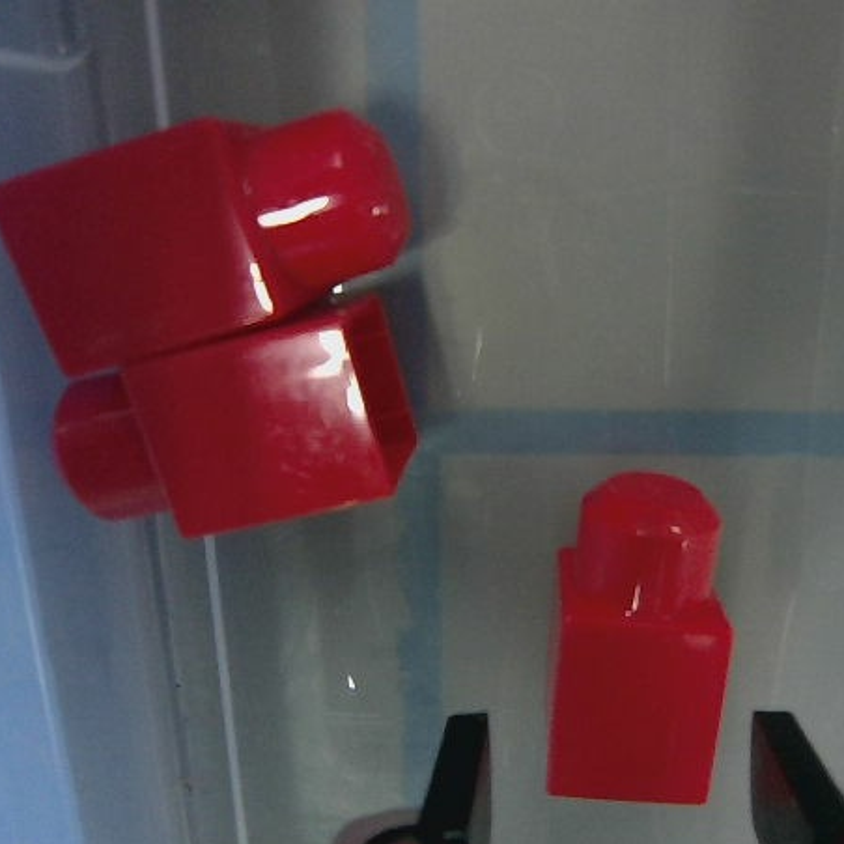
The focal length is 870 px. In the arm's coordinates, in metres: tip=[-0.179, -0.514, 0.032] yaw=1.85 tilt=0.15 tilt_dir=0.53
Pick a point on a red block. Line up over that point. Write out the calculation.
Red block: at (637, 645)
Spot straight below the gripper: (619, 762)
Error right in the picture: about 0.003 m
Error up in the picture: about 0.027 m
Picture right, in the arm's axes = (cos(yaw), sin(yaw)) = (cos(1.85), sin(1.85)) = (-0.276, 0.961)
Picture up, in the arm's axes = (-sin(yaw), cos(yaw)) = (-0.961, -0.276)
Move = error right * picture right + error up * picture up = 0.003 * (-0.276, 0.961) + 0.027 * (-0.961, -0.276) = (-0.027, -0.005) m
New position = tip + move = (-0.179, -0.514) + (-0.027, -0.005) = (-0.206, -0.519) m
Length of the move = sqrt((-0.027)^2 + (-0.005)^2) = 0.027 m
Lined up already (within 0.02 m)? 0.027 >= 0.02, so no
